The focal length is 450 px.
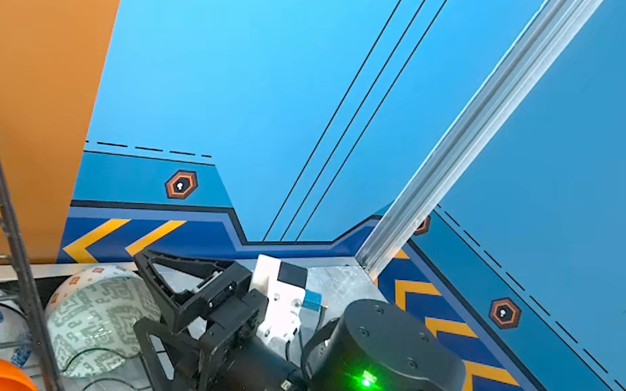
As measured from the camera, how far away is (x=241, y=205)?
0.654 metres

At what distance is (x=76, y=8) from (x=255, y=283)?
26.9 centimetres

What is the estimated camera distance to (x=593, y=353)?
698mm

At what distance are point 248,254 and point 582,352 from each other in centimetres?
48.0

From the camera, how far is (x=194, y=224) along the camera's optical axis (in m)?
0.623

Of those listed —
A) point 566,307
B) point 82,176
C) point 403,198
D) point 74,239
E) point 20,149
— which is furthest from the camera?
point 403,198

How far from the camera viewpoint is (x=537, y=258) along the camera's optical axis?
29.67 inches

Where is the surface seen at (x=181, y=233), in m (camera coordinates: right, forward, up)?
(-0.190, 0.620, -0.051)

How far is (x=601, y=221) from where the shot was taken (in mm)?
706

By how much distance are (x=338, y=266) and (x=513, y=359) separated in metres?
0.292

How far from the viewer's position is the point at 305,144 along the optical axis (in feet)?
2.135

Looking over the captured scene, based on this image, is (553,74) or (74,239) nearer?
(74,239)

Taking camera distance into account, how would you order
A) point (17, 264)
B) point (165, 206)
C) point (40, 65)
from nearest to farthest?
1. point (17, 264)
2. point (40, 65)
3. point (165, 206)

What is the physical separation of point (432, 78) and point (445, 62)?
2.4 centimetres

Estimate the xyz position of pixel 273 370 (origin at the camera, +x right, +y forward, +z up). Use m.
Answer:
(-0.028, 0.290, -0.107)

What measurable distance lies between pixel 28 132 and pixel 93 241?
0.172 m

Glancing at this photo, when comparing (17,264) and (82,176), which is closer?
(17,264)

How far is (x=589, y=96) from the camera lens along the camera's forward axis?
0.728 m

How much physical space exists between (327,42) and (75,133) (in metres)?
0.304

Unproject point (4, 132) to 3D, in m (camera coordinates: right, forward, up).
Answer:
(-0.298, 0.392, 0.059)

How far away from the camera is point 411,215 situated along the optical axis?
0.871 metres

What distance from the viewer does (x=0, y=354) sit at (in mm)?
300
